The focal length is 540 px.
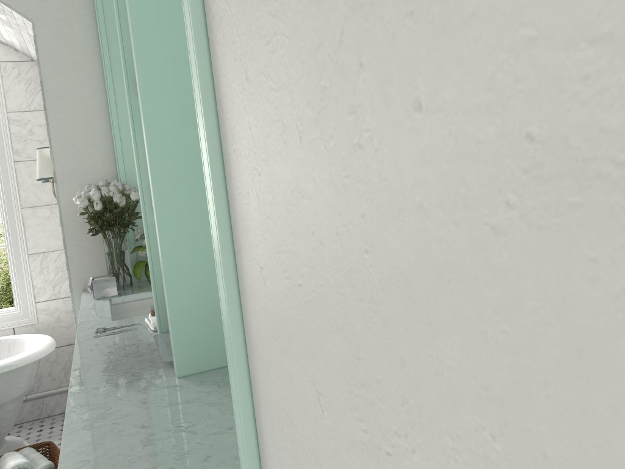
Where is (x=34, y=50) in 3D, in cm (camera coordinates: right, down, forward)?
(-199, -115, 388)

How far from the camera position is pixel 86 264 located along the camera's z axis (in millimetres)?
3289

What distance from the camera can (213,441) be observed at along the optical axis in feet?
3.69

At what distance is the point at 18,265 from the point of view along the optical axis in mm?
4221

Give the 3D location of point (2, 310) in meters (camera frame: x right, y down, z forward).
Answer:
(-2.41, 0.77, 4.21)

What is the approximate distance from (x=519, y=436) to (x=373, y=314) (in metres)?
0.14

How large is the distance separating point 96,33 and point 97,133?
61cm

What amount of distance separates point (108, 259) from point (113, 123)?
830 millimetres

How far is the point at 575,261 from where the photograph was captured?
0.21 metres

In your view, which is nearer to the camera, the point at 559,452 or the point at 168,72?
the point at 559,452

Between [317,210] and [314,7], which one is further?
[317,210]

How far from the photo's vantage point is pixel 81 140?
129 inches

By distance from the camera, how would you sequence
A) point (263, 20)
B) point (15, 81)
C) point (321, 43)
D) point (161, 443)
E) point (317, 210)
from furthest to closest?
1. point (15, 81)
2. point (161, 443)
3. point (263, 20)
4. point (317, 210)
5. point (321, 43)

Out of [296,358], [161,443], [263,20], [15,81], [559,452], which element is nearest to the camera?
[559,452]

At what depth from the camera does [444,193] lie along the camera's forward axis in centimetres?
29

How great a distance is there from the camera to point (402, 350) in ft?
1.15

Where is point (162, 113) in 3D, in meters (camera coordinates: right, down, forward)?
(-0.42, -0.27, 1.51)

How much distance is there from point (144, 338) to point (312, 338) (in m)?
1.66

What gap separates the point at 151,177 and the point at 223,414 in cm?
66

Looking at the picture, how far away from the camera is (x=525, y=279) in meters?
0.24

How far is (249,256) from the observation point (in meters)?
0.69

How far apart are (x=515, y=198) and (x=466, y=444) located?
147mm

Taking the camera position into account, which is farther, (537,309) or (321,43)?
(321,43)
